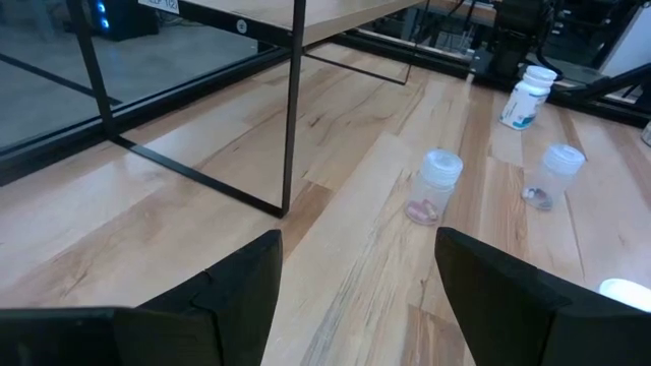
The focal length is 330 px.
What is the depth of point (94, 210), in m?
0.25
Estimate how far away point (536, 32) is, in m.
0.56
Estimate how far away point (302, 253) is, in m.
0.25
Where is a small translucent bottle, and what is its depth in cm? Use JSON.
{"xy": [441, 167], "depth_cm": 26.6}
